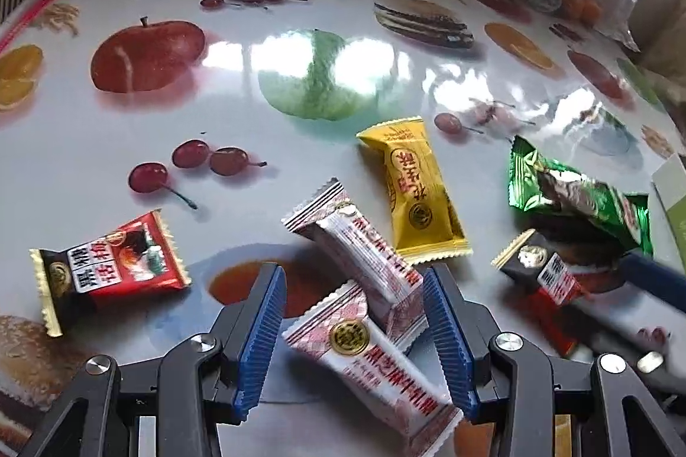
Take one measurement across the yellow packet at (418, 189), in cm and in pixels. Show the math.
Actual size ≈ 2.7 cm
Edges: (389, 201), (443, 181)
Size in the image = √((443 − 389)² + (201 − 181)²) = 58 px
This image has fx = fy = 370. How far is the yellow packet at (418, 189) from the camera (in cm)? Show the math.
Distance from the camera = focal length × actual size / size in the image = 370 × 2.7 / 58 = 17.2 cm
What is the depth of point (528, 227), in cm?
18.5
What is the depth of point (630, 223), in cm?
18.9
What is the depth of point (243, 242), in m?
0.149
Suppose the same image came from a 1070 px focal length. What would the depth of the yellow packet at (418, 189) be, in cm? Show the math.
Distance from the camera = focal length × actual size / size in the image = 1070 × 2.7 / 58 = 49.8 cm
